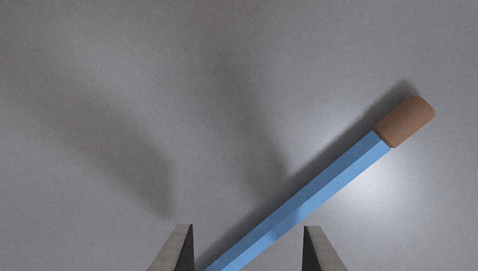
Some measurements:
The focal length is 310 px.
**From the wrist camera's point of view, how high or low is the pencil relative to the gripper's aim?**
Up by 0.021 m.

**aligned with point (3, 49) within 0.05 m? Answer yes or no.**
No.

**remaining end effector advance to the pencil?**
0.008 m.

